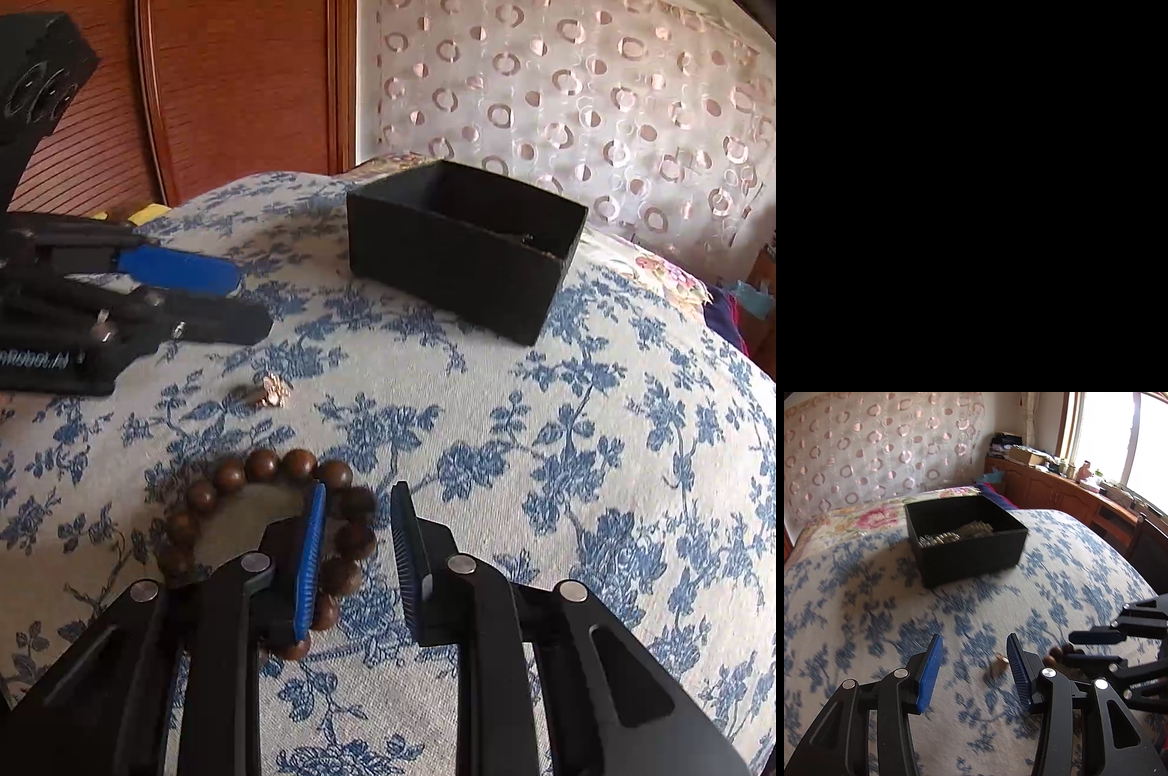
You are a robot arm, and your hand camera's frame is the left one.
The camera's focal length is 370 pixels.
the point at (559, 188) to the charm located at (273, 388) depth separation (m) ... 1.472
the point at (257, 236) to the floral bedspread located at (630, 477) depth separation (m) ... 0.129
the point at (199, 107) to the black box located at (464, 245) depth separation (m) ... 0.465
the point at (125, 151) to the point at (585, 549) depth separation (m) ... 0.438
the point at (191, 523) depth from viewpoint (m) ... 0.111
